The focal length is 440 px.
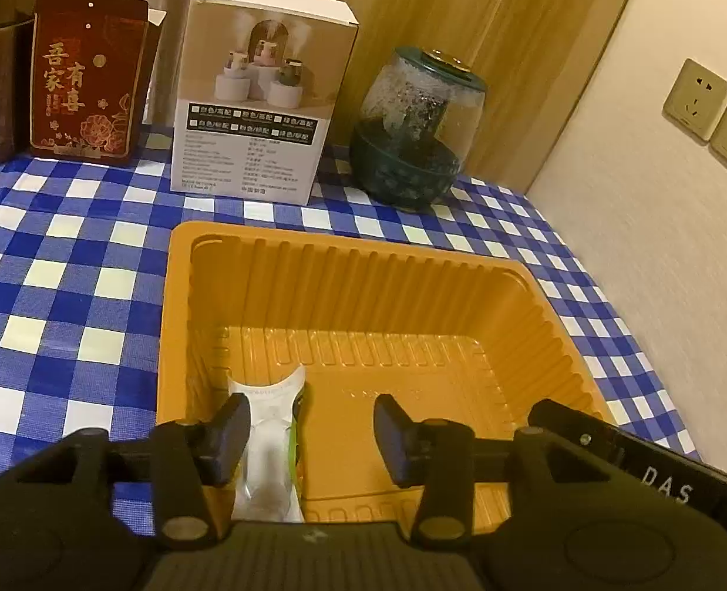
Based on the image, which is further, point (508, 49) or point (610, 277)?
point (610, 277)

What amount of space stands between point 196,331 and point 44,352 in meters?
0.104

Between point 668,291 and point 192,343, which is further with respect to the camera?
point 668,291

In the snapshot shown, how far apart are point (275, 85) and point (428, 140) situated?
16.2cm

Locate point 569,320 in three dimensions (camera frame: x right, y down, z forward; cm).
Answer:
(22.9, 2.7, 44.6)

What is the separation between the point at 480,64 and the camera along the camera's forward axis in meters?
0.491

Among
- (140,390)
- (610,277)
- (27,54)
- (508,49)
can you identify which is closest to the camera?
(140,390)

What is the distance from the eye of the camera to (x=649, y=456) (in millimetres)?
120

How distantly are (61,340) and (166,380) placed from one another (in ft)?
0.374

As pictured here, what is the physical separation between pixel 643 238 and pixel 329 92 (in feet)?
1.390

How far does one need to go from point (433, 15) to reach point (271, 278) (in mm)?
378

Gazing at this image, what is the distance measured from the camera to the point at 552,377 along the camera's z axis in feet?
0.967

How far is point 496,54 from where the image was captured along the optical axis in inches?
18.99

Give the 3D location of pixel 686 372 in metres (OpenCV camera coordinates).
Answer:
(0.386, 0.089, 0.407)

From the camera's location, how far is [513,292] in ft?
1.107

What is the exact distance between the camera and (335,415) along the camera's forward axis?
26.3cm

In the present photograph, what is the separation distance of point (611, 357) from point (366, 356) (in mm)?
303

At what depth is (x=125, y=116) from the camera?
0.326m

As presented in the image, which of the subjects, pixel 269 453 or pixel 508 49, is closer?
pixel 269 453

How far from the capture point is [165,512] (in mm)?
60

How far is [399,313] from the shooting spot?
0.322 m

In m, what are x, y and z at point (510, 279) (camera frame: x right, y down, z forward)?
(0.118, -0.013, 0.337)

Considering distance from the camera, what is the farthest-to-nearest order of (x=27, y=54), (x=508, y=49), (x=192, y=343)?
(x=508, y=49) → (x=27, y=54) → (x=192, y=343)
